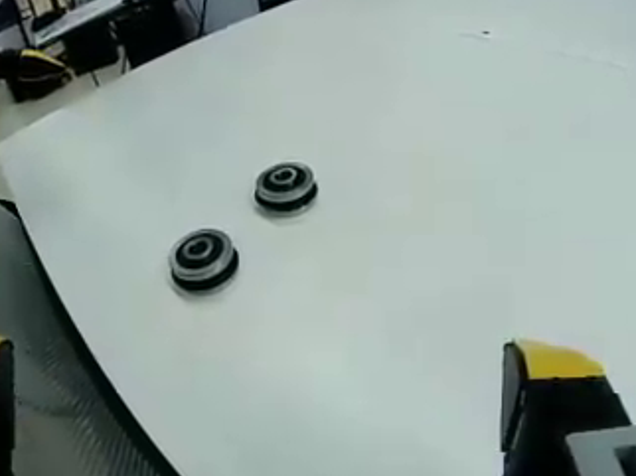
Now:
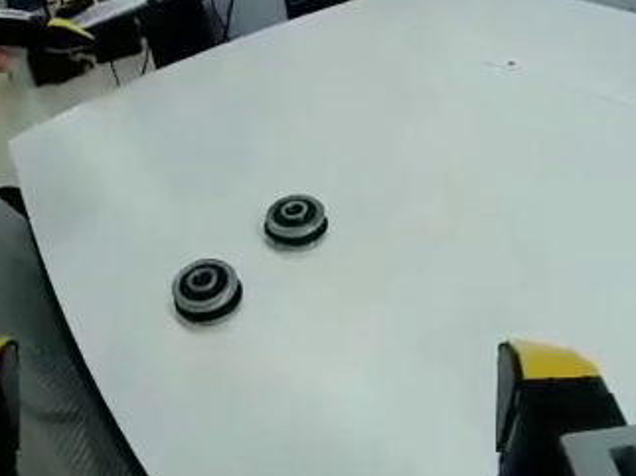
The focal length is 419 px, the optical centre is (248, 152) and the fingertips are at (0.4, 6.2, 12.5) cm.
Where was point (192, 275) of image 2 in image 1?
[188, 245]
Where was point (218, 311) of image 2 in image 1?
[215, 279]
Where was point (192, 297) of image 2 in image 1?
[188, 265]
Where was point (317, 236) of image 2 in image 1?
[307, 200]
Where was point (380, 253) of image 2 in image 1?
[370, 212]
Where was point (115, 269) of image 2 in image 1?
[109, 250]
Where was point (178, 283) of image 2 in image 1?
[175, 253]
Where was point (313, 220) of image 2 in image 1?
[302, 184]
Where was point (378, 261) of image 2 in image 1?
[369, 220]
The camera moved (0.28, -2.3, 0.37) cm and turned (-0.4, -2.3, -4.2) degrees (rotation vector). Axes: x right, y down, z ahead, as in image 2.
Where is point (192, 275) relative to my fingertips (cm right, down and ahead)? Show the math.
In image 1: (188, 245)
Lens distortion: small
Corrected for the turn = (188, 245) rotated by (0.4, 2.3, 4.2) degrees = (199, 237)
Disparity in y = 237 - 275 = -38 px
Pixels from centre = 237 - 152 = 85 px
Depth = (focal length * move down - pixels from centre * move ahead) / disparity = (419 * (-2.3) - 85 * 0.37) / (-38) = (-963.7 - 31.45) / (-38) = -995.15 / (-38) = 26.2 cm
Right of the camera ≈ -3.7 cm
Down from the camera ≈ 8.0 cm
From the fingertips = (right, down, depth) - fingertips = (-3.7, 8.0, 26.2) - (0.4, 6.2, 12.5) = (-4.1, 1.8, 13.7) cm
Between the fingers? no
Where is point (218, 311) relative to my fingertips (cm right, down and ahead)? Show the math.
In image 1: (215, 279)
Lens distortion: too large to triangulate
Depth ≈ 23.4 cm
Right of the camera ≈ -1.8 cm
Down from the camera ≈ 9.3 cm
From the fingertips = (right, down, depth) - fingertips = (-1.8, 9.3, 23.4) - (0.4, 6.2, 12.5) = (-2.2, 3.1, 10.9) cm
Between the fingers? no
